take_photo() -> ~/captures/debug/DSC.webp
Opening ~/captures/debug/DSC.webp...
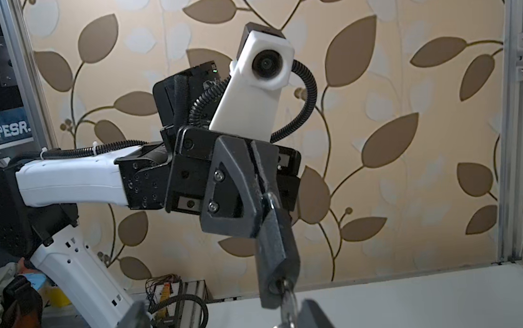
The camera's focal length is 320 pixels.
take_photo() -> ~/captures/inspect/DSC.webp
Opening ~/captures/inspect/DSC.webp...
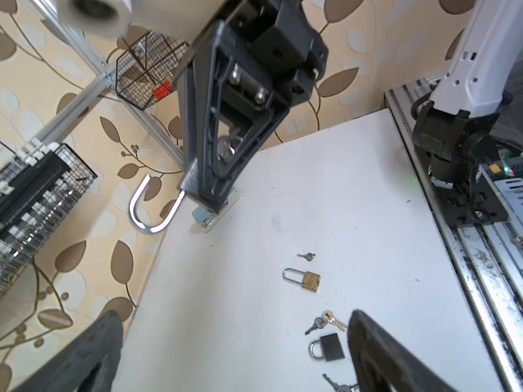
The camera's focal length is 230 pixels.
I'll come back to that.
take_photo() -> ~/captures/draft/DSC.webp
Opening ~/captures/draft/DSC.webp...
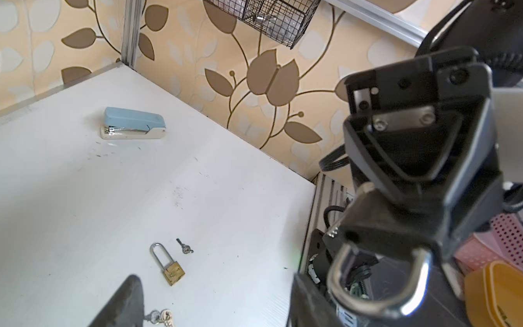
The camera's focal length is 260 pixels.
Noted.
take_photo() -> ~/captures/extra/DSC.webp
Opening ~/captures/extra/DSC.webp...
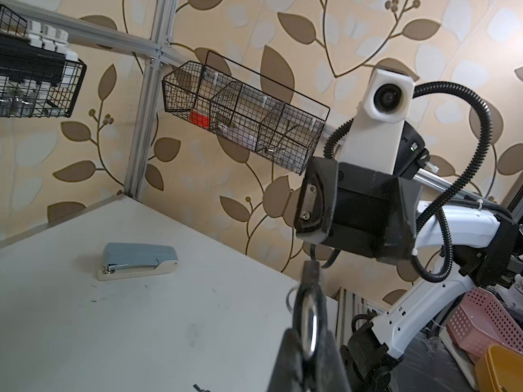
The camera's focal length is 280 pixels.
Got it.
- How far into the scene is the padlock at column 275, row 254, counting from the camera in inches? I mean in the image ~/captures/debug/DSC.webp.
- Depth: 5.7 inches.
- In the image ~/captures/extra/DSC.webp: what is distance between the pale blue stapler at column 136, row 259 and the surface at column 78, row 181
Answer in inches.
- Estimated: 11.4 inches.
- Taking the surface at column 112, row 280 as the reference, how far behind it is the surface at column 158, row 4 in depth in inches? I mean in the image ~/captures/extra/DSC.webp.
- By about 4.7 inches.
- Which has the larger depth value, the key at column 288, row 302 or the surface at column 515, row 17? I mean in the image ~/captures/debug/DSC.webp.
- The surface at column 515, row 17, it's more distant.
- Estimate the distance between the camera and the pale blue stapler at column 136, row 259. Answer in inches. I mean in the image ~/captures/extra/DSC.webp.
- 25.7 inches from the camera.
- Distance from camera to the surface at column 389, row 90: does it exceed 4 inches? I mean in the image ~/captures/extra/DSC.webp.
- yes
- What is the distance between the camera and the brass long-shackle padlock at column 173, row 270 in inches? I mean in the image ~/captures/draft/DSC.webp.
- Maybe 17.7 inches.
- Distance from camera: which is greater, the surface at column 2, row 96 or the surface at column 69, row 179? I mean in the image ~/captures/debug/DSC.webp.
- I think the surface at column 2, row 96.
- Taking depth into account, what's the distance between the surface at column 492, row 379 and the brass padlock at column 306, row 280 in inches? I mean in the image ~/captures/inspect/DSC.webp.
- Roughly 9.5 inches in a straight line.
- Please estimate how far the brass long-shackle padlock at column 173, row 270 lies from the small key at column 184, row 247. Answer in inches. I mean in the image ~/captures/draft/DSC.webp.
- 2.0 inches
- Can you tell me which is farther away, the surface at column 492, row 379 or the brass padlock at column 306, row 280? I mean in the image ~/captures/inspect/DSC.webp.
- The brass padlock at column 306, row 280 is further away.
